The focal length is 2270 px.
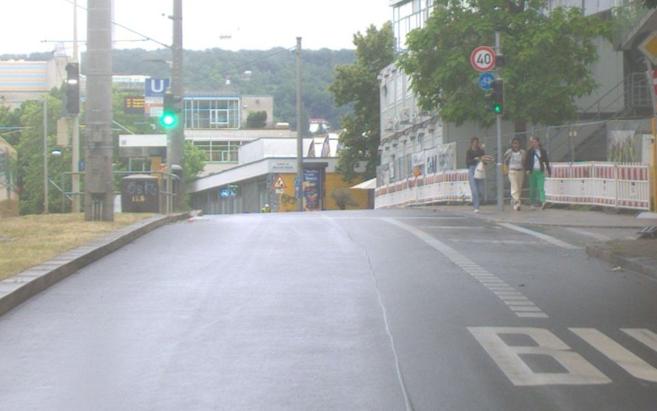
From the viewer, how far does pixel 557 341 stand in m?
15.5

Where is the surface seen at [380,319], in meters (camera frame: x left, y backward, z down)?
(-0.39, -16.98, 0.84)

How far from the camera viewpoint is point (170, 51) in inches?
2564

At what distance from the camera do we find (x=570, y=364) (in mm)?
13933

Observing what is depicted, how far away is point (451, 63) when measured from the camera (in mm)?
69469

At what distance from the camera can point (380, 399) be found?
12200mm

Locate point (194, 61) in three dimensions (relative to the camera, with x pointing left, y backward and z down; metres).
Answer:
(3.85, -65.09, -4.09)

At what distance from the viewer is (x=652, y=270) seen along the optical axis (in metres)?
23.7

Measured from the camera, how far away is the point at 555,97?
67597mm

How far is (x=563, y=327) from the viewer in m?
16.6

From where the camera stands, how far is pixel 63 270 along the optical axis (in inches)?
839
